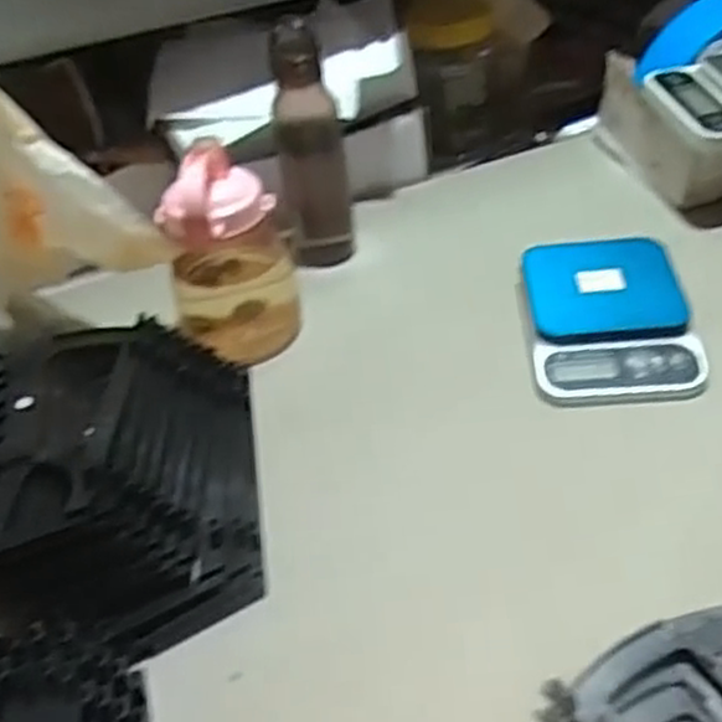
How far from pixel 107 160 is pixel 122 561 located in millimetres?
528

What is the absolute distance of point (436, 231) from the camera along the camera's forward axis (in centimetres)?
102.4

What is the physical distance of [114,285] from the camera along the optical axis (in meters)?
0.932

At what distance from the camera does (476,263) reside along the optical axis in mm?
974

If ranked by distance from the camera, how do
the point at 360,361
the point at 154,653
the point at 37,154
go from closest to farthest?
the point at 154,653 < the point at 37,154 < the point at 360,361

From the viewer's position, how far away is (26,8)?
85.9cm

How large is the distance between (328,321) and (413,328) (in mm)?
88

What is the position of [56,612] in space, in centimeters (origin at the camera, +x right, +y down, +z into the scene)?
(-20.7, 17.1, 62.3)

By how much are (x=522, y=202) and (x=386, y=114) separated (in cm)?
19.0

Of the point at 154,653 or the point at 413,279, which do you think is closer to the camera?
the point at 154,653

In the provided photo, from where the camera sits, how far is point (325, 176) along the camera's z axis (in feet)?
3.077

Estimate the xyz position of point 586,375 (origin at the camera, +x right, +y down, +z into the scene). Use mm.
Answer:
(198, 13, 794)

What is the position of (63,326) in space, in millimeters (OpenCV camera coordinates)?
(-287, -33, 887)

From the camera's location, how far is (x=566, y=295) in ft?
2.770

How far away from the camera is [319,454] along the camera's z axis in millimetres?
792

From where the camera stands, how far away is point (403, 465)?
0.792 m

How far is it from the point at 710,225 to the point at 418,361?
356 mm

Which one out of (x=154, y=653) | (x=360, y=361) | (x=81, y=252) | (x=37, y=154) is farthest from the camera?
(x=360, y=361)

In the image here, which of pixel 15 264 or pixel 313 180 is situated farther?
pixel 313 180

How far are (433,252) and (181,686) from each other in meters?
0.548

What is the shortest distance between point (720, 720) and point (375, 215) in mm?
698

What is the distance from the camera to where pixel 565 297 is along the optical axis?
0.841m

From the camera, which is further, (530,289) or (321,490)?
(530,289)
